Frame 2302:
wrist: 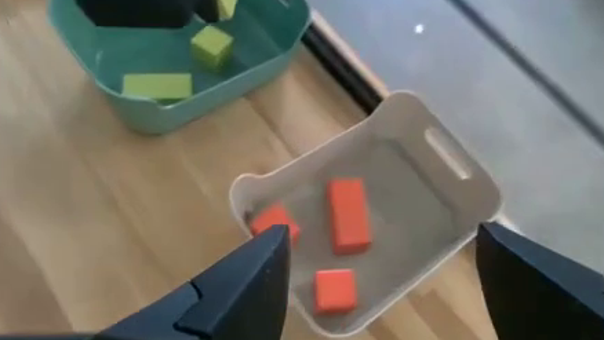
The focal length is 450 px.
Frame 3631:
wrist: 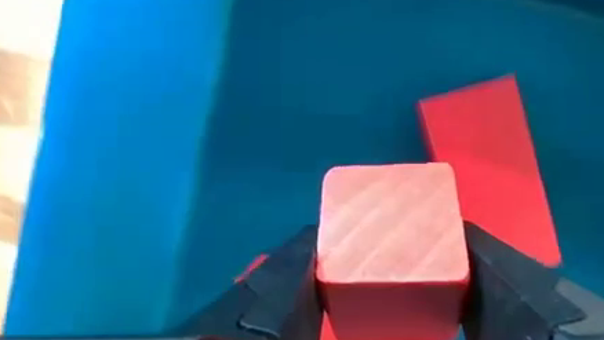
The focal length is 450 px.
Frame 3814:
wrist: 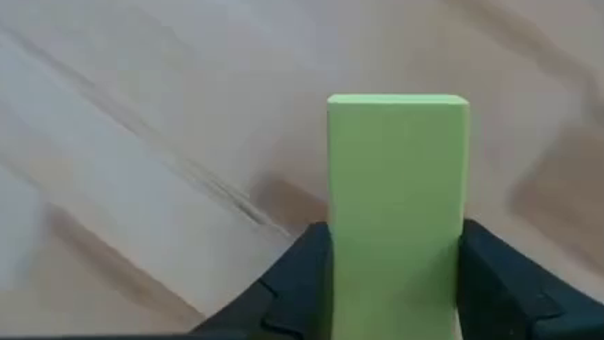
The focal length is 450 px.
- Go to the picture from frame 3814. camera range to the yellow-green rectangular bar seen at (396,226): 0.091 m
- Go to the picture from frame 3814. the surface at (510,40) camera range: 0.113 m
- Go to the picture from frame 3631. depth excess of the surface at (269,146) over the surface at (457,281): 0.081 m
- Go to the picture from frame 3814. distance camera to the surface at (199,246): 0.147 m
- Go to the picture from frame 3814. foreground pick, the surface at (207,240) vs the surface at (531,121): The surface at (531,121)
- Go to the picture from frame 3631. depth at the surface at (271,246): 0.164 m
